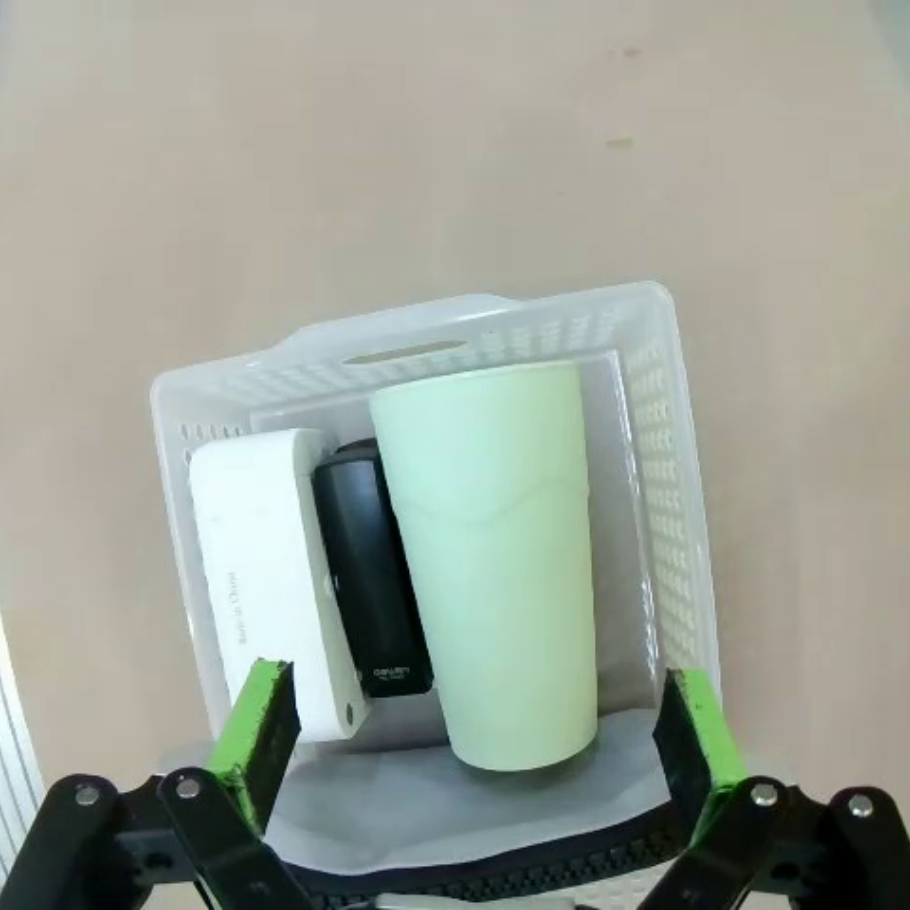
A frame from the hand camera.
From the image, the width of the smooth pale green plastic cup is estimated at 2.6 inches.
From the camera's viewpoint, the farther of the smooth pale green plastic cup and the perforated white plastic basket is the perforated white plastic basket.
